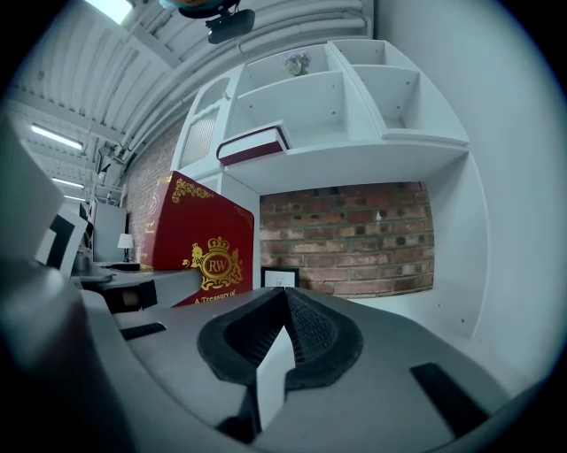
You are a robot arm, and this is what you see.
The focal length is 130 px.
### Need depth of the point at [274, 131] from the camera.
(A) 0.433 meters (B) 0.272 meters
(B)

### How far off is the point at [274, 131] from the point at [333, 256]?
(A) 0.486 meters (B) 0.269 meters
(A)

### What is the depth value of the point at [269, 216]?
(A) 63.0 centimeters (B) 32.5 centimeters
(A)

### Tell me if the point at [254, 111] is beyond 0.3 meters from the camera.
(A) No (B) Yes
(B)

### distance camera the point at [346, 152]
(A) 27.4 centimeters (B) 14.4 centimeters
(A)

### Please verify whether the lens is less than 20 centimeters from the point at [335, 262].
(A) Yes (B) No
(B)

